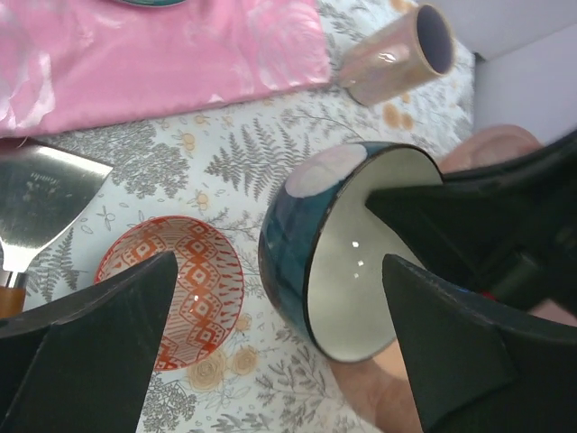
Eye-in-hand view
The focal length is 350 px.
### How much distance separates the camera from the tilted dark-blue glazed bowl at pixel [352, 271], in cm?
I'd estimate 22.0 centimeters.

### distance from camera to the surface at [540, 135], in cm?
About 63.3 centimeters from the camera.

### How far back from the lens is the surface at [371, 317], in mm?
It's roughly 207 millimeters from the lens.

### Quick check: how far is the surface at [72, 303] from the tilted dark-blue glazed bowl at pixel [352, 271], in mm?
My estimate is 164 millimeters.

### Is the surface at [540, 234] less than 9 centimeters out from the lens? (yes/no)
no

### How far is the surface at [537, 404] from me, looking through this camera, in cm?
Depth: 6.2 centimeters.

